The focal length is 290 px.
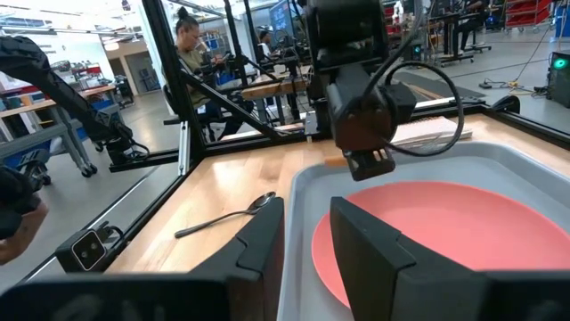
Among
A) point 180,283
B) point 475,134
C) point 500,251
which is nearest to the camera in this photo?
point 180,283

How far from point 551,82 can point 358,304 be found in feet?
13.798

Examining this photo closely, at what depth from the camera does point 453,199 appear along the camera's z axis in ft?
1.243

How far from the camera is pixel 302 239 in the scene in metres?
0.386

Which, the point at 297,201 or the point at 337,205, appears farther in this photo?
the point at 297,201

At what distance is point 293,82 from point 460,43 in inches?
169.41

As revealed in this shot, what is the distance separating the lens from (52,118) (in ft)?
11.642

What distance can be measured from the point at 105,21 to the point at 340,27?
6.114 m

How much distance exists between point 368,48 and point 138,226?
472mm

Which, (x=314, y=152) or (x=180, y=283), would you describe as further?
(x=314, y=152)

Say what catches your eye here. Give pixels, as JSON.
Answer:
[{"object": "person", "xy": [192, 45]}]

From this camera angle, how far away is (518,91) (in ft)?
10.819

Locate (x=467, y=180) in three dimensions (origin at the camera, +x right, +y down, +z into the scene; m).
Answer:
(0.280, 0.030, 0.438)

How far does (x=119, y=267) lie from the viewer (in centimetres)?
41.8

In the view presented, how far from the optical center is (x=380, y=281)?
0.217 ft

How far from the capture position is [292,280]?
31.2cm

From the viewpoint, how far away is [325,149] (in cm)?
69.0

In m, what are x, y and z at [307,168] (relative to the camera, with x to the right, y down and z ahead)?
(0.044, 0.013, 0.539)
